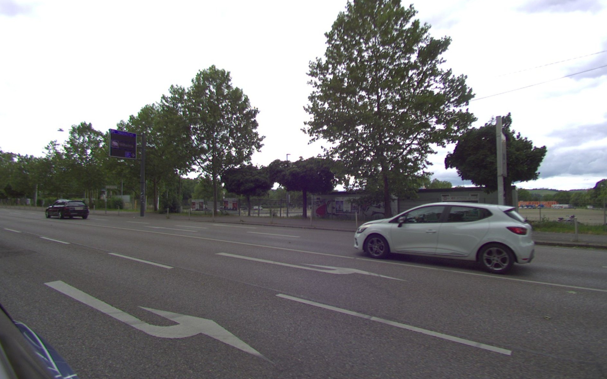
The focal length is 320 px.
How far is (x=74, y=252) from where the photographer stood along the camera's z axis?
26.9 ft

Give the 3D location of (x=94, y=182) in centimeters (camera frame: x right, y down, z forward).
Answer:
(-3080, -103, 4708)

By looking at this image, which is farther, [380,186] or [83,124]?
[83,124]

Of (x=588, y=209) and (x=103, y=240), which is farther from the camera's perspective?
(x=588, y=209)

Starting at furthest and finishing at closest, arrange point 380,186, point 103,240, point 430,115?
point 380,186
point 430,115
point 103,240

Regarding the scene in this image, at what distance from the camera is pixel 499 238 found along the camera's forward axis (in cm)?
650

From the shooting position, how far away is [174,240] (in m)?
10.8

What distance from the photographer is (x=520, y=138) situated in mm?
16922

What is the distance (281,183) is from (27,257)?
673 inches

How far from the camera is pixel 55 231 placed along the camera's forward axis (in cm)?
1373

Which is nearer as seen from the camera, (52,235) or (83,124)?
(52,235)

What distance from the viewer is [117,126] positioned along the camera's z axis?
34.7 metres

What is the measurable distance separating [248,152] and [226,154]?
3263mm

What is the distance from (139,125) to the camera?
3286 centimetres

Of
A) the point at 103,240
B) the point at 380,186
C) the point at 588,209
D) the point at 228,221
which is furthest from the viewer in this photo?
the point at 228,221

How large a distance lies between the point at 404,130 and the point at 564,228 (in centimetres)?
1212

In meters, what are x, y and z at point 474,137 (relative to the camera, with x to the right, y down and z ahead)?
(8.94, -2.64, 16.97)

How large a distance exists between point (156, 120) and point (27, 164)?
35.7 meters

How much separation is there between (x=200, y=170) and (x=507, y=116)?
86.1ft

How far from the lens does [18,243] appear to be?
9.98 metres

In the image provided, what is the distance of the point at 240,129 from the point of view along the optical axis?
100.0 feet

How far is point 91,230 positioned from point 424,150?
1716cm

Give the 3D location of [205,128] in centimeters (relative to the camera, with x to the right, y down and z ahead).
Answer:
(-856, -524, 2807)
